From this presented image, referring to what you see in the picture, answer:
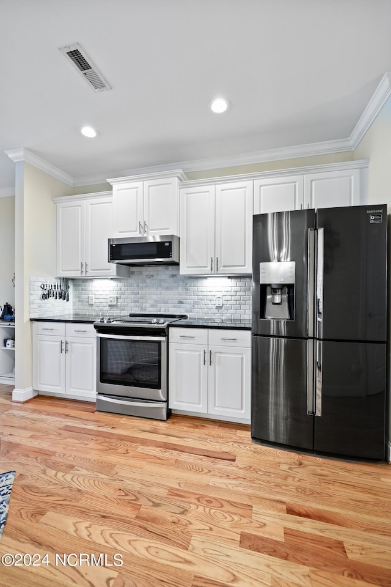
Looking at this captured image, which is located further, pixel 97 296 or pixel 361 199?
pixel 97 296

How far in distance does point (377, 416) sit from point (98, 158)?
374cm

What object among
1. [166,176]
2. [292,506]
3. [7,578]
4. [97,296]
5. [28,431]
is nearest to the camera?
[7,578]

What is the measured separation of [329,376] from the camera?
215 centimetres

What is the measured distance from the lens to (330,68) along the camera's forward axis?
1.96 meters

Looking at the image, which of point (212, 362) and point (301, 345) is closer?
point (301, 345)

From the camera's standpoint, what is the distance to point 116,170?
365 centimetres

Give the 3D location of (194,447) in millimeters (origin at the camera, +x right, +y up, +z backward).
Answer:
(-8, -1270, -2322)

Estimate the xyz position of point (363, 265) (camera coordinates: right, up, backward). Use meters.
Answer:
(1.25, 0.21, -2.09)

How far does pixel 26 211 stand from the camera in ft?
10.6

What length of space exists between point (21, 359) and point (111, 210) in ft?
6.71

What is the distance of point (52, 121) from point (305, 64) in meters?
2.19

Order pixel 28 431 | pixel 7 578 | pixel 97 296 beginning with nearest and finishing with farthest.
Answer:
pixel 7 578, pixel 28 431, pixel 97 296

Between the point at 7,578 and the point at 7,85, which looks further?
the point at 7,85

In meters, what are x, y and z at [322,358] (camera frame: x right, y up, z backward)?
(0.97, -0.50, -2.16)

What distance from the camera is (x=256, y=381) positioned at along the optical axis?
235 cm

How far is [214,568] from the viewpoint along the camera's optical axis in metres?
1.28

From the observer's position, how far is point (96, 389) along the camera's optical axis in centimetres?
307

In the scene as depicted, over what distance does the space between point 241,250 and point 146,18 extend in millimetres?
1884

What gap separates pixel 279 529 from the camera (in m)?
1.50

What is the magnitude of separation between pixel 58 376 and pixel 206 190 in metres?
2.68

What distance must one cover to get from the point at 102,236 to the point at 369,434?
3297mm

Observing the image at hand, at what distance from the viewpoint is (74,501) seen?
1.69m
